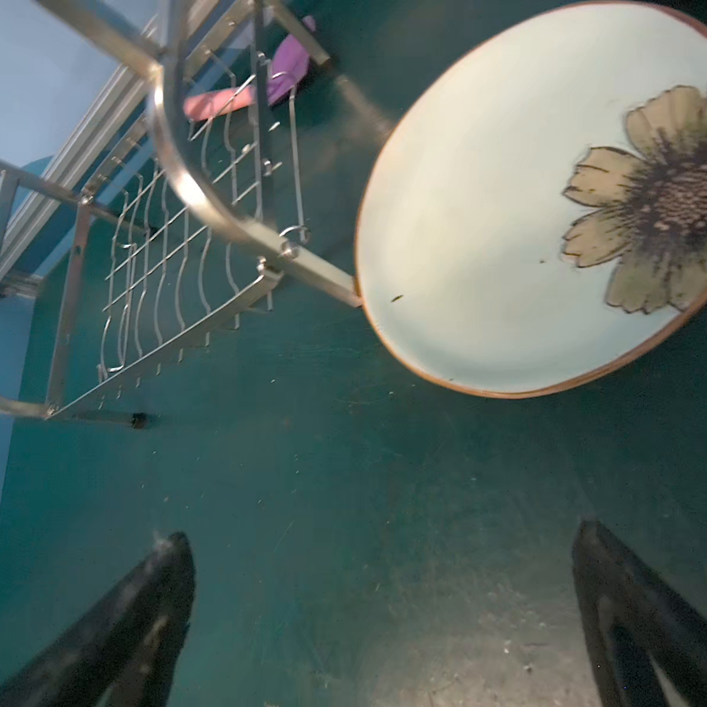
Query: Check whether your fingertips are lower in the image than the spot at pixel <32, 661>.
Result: no
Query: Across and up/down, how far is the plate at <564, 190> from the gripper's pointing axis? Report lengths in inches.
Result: right by 4.0 in and up by 2.1 in
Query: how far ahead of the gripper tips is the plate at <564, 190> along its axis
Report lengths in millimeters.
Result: 152 mm
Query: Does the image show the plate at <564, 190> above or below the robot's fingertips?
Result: above
